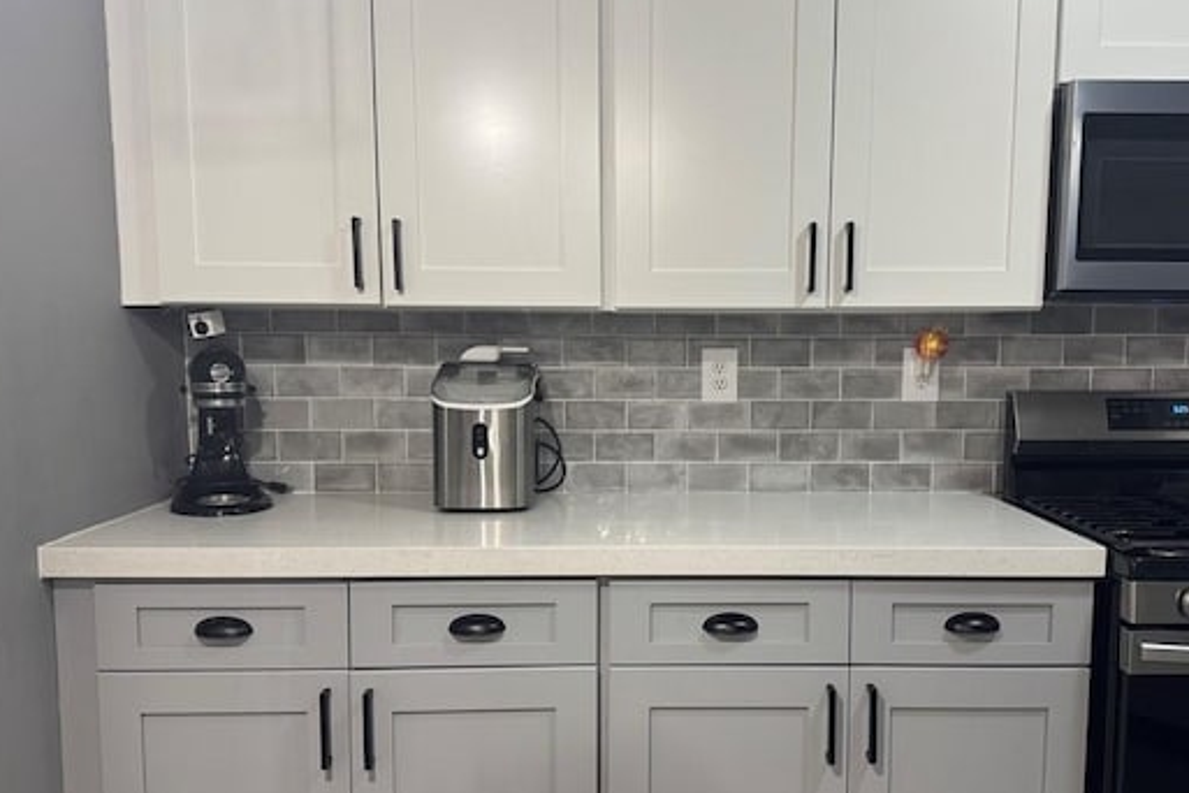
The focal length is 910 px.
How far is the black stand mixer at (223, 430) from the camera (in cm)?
198.0
